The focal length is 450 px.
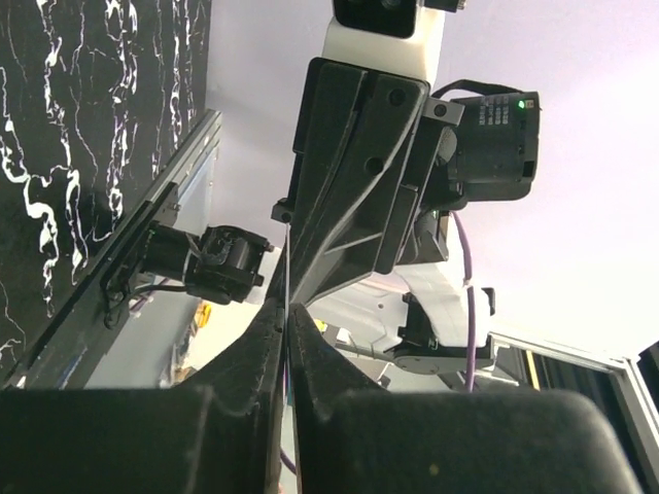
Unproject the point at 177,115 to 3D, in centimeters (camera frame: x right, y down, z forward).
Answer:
(-18.9, -16.3, 54.0)

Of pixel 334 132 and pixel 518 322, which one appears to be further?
pixel 518 322

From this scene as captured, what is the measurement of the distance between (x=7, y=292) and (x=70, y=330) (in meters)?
0.125

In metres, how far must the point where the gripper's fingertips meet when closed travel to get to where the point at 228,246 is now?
0.384

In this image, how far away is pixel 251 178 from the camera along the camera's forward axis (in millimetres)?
811

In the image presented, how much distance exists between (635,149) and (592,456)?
2.522 ft

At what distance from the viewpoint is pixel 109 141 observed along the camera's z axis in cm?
38.4

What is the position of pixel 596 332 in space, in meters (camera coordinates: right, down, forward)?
(0.534, 0.173, 0.932)

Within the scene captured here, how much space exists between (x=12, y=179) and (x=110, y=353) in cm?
31.7

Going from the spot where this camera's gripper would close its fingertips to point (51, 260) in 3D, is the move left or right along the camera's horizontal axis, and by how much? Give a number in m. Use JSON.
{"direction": "left", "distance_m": 0.208}

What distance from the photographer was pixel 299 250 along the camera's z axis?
0.194 m

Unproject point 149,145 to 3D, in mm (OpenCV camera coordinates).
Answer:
(-199, -112, 478)

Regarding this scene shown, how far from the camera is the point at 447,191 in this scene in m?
0.319

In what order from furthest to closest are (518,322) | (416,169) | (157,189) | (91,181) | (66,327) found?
(518,322) > (157,189) > (66,327) > (91,181) > (416,169)

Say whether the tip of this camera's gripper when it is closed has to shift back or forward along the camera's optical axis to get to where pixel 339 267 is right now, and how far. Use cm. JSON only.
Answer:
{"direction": "forward", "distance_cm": 8.5}

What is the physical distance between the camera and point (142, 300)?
59.1cm

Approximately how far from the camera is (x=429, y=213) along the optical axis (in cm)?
34.4

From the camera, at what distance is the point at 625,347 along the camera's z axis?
0.952m

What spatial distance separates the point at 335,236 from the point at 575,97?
1.844 feet

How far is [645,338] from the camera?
925 millimetres

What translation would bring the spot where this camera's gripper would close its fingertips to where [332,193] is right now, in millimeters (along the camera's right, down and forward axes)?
(16, -43, 55)

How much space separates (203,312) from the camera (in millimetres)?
1041

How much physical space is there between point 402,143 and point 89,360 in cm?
42.7

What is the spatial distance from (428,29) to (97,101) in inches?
10.55

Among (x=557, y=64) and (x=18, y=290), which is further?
(x=557, y=64)

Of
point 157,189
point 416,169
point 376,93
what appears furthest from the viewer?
point 157,189

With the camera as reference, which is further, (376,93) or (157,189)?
(157,189)
